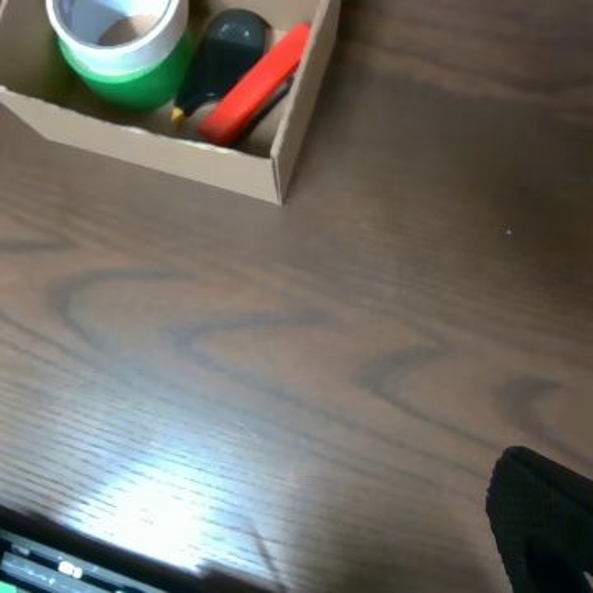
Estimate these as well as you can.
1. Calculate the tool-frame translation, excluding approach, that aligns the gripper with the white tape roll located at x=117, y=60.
2.8 inches to the left, 2.6 inches up
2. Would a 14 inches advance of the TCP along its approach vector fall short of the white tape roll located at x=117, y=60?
no
